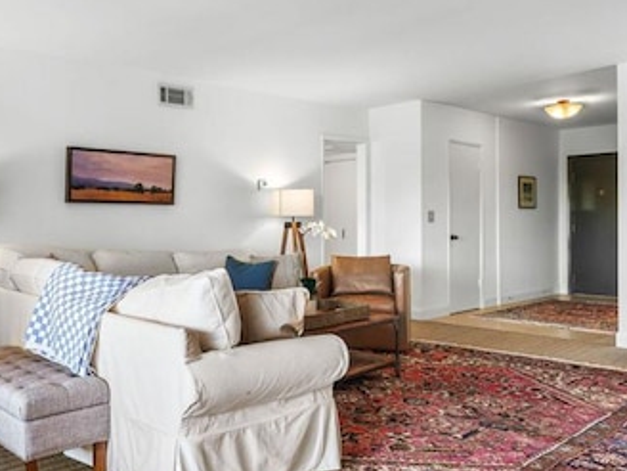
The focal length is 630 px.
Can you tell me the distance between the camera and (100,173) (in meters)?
4.78

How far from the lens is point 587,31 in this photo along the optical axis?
14.7 feet

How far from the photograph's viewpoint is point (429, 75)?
5.68 m

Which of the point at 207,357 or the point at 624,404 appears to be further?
the point at 624,404

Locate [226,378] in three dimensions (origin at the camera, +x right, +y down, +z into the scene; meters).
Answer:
(-0.31, 0.50, 2.18)

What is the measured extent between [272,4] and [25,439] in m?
2.68

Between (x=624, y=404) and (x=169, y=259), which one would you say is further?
(x=169, y=259)

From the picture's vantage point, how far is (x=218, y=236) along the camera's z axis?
575cm

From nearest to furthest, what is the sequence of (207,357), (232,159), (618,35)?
(207,357), (618,35), (232,159)

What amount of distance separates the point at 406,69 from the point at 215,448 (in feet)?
13.1

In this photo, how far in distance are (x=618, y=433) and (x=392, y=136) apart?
4278mm

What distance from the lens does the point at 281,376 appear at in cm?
238

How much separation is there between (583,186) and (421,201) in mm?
3384

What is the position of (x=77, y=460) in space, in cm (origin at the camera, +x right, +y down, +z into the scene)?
(-104, 98, 265)

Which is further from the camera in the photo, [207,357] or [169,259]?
[169,259]

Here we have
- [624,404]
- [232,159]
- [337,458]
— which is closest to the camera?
[337,458]

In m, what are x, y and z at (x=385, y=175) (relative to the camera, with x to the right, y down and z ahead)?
(0.75, -0.67, 7.17)

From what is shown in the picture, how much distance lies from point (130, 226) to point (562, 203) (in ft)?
21.4

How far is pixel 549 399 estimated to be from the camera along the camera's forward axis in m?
3.94

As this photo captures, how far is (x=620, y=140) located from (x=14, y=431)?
514 centimetres

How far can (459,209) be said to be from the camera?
751cm

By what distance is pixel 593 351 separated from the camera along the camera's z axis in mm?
5402

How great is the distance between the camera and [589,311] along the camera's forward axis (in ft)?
25.7
